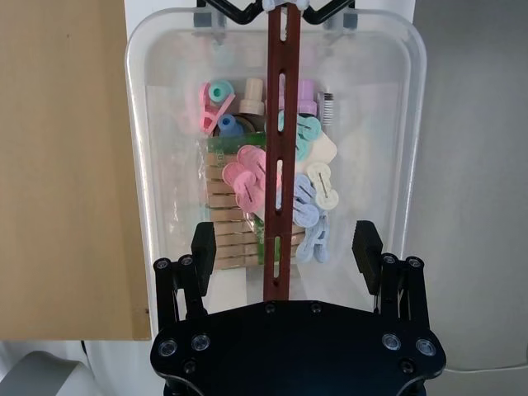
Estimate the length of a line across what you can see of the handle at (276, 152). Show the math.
Real span ≈ 1.8 cm
Edges: (265, 152), (294, 153)
Span in pixels = sqrt((294 - 265)^2 + (153 - 152)^2) = 29 px
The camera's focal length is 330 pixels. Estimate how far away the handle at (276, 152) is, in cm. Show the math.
Distance from the camera = focal length * real span / span in pixels = 330 * 1.8 / 29 = 20.5 cm
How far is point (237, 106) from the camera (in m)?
0.337
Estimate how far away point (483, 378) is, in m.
1.279
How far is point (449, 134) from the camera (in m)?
1.029
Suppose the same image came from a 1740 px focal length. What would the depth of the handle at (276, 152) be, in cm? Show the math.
Distance from the camera = focal length * real span / span in pixels = 1740 * 1.8 / 29 = 108.0 cm
